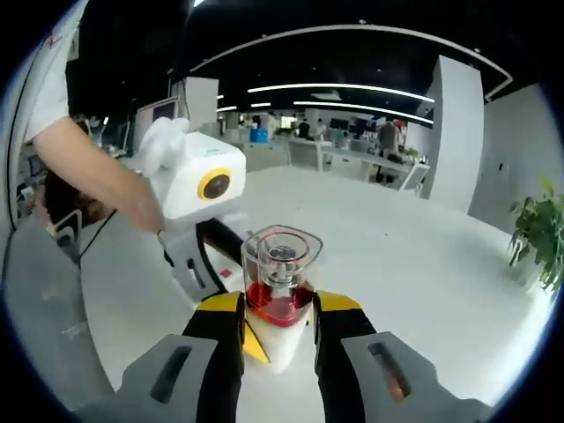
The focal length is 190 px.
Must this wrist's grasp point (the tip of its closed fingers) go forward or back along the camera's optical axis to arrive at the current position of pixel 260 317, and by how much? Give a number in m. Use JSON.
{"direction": "back", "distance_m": 0.030}

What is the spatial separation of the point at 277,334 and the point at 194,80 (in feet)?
16.052

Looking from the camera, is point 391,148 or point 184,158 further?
point 391,148

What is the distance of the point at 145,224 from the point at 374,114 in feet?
18.809

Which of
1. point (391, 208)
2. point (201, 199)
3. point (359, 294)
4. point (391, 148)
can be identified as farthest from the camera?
point (391, 148)

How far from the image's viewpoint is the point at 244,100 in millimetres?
5051

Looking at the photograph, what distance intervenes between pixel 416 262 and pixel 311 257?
15.09 inches

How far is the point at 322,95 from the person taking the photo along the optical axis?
15.084 ft

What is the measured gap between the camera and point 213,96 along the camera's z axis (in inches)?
152.58

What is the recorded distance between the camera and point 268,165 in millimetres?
2803

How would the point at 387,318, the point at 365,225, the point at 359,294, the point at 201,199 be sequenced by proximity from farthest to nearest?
1. the point at 365,225
2. the point at 359,294
3. the point at 387,318
4. the point at 201,199

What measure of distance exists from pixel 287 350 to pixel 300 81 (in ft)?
17.044

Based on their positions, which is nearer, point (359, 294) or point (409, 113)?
point (359, 294)

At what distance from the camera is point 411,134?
403.6 centimetres

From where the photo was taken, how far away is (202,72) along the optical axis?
348.7 cm

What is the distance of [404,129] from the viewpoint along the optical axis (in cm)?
406.8

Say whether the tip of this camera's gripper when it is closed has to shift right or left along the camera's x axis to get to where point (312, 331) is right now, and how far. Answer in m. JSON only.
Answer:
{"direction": "right", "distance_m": 0.031}

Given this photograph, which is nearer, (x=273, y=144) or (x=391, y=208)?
(x=391, y=208)

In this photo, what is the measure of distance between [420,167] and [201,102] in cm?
451.8

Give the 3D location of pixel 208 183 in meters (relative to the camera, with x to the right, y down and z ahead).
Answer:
(-0.048, -0.019, 0.121)

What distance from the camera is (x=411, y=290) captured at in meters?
0.254

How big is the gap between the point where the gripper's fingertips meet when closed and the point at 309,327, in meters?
0.130

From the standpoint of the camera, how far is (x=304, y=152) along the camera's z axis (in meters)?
2.002

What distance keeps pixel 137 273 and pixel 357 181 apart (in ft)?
3.308

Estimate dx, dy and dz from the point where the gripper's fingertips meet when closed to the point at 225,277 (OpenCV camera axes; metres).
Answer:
(-0.090, 0.039, 0.125)

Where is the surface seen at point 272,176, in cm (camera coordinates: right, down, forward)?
(-3.2, -17.4, 91.1)

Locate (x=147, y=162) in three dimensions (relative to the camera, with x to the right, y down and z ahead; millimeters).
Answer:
(-94, -35, 106)
